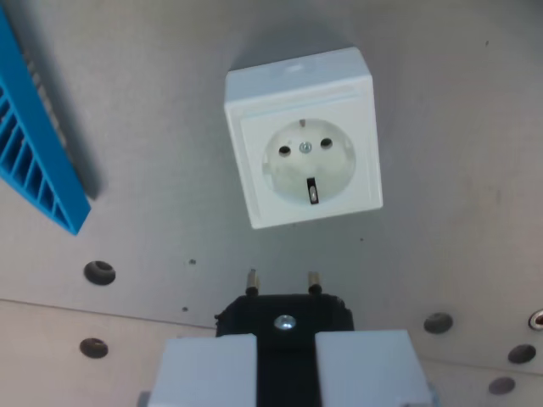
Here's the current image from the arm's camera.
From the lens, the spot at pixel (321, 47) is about 24.5 centimetres away.
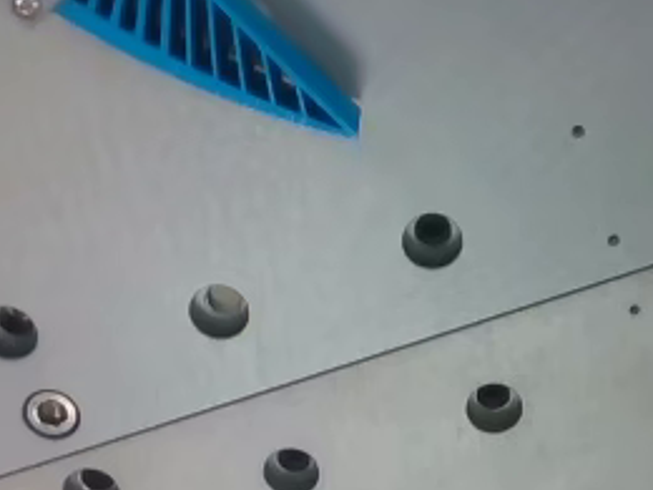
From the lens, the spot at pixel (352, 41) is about 44.5 centimetres away.
